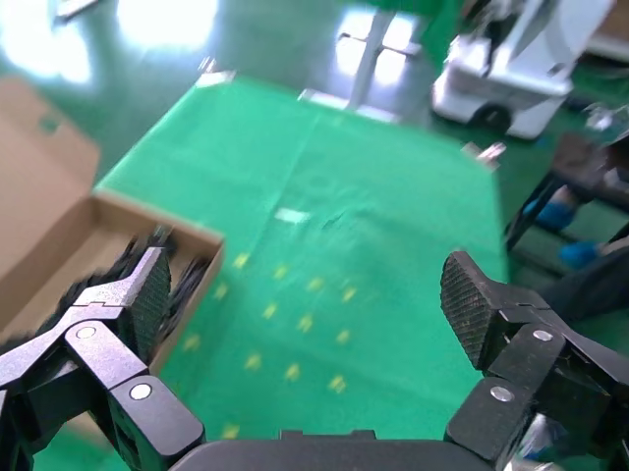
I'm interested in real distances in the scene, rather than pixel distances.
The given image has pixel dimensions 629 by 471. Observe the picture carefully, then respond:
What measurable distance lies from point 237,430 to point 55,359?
0.350m

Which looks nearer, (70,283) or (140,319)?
(140,319)

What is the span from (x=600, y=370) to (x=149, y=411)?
0.097 meters

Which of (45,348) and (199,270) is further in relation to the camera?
(199,270)

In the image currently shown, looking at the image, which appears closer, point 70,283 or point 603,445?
point 603,445

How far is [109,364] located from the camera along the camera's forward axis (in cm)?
8.8

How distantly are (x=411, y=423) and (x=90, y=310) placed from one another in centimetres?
41.0

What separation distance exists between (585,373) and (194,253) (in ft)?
1.400

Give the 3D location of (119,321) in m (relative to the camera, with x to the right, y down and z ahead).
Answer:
(-0.052, 0.023, 0.108)

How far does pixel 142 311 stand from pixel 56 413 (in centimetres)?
3.5

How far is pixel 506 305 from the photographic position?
124 millimetres

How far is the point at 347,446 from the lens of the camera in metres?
0.071

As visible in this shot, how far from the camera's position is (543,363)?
0.319 ft

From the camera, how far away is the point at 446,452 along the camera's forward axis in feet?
0.236

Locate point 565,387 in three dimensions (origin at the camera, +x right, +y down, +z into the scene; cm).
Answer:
(5.7, 3.5, 10.5)

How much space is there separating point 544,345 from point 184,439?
0.082 meters

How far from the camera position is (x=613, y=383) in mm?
98

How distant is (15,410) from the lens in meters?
0.083

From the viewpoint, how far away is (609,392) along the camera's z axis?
0.100 m

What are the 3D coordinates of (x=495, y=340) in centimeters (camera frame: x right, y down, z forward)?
(5.0, 2.9, 12.5)

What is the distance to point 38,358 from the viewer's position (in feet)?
0.299
